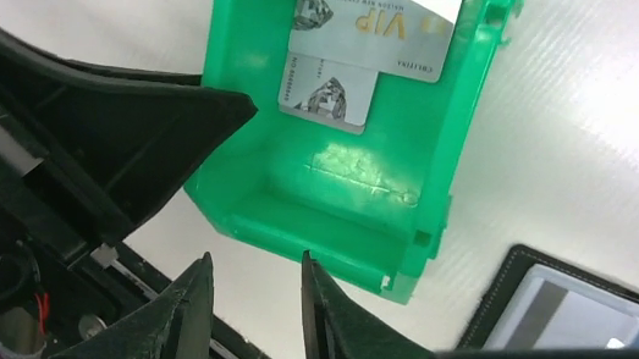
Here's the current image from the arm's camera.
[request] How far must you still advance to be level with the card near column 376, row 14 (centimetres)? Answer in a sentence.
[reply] Only counting the approach direction, the card near column 376, row 14 is forward of the fingertip plane by 16 centimetres.
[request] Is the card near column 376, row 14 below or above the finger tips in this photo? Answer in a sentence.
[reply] In the photo, the card near column 376, row 14 is above the finger tips.
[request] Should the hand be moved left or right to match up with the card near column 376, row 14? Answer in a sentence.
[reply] To line up with the card near column 376, row 14, the gripper must shift right.
